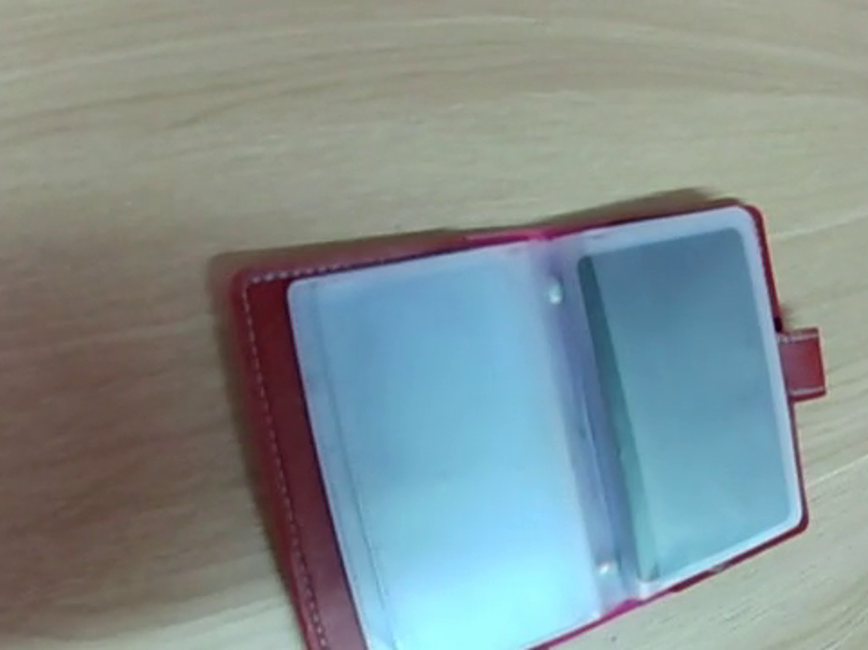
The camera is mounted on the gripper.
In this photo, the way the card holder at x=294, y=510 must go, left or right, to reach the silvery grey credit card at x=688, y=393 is right.
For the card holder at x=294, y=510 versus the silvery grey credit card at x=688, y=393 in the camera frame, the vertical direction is down.
